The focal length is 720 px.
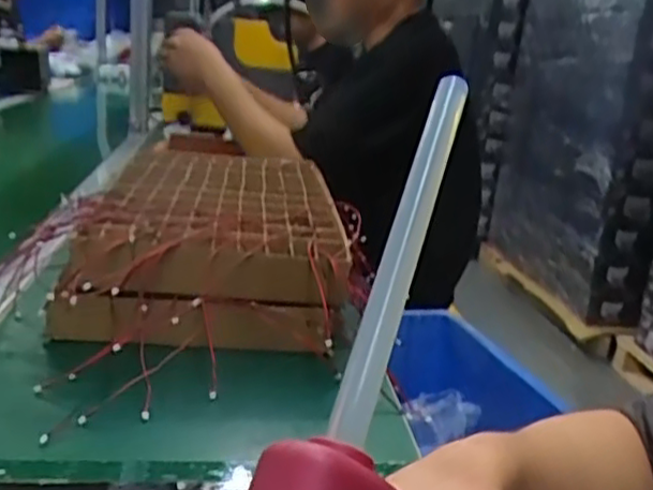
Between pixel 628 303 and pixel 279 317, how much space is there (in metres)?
2.10

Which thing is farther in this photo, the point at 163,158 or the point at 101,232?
the point at 163,158

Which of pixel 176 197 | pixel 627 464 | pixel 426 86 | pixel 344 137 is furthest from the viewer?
pixel 426 86

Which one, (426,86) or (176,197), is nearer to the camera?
(176,197)

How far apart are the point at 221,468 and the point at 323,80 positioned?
1.41m

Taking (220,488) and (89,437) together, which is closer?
(220,488)

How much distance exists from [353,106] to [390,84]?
0.316 ft

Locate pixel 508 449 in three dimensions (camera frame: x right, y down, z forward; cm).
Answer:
(7.1, 8.0, 28.2)

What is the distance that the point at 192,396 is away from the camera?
56.8 centimetres

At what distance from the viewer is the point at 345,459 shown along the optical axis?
188 millimetres

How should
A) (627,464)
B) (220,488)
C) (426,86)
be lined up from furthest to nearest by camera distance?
(426,86), (220,488), (627,464)

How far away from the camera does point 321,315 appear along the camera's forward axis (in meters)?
0.65

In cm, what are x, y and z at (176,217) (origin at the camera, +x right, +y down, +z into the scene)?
(-15.0, -2.8, 72.2)

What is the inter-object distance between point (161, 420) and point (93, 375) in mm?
84

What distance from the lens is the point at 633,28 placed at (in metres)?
2.18

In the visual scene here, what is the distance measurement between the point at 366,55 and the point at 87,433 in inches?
36.05

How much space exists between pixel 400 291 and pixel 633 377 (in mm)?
2464

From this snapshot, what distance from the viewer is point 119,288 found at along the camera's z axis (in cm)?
59.8

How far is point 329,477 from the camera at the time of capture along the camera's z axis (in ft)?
0.59

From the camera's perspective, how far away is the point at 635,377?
7.976ft

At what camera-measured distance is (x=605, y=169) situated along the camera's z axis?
2505 millimetres

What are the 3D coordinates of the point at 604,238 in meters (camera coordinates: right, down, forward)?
(0.949, -0.022, 2.458)

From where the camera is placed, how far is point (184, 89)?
1683mm
